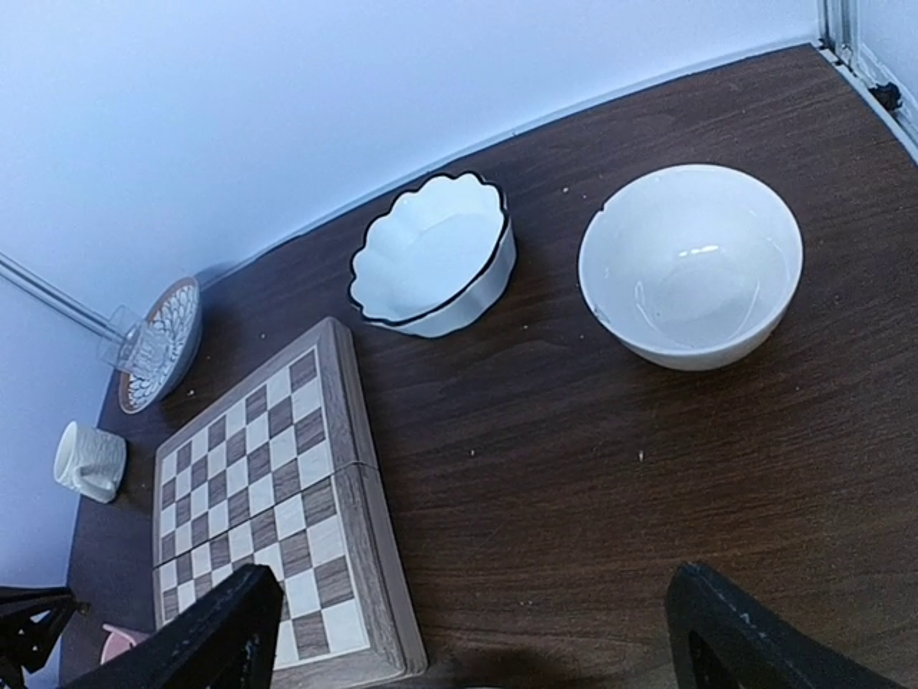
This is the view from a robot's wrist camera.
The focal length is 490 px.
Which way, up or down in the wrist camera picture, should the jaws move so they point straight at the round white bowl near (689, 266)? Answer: Up.
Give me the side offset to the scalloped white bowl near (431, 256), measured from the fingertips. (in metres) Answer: Left: 0.032 metres.
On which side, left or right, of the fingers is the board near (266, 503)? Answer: Left.
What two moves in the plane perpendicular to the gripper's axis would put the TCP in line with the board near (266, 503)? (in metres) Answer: Left: 0.157 metres / down: 0.164 metres.
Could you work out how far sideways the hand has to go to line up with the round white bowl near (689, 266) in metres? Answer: Right: 0.127 metres.
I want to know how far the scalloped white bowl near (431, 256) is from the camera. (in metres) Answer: 0.396 metres.
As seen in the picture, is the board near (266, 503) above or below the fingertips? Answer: Above.
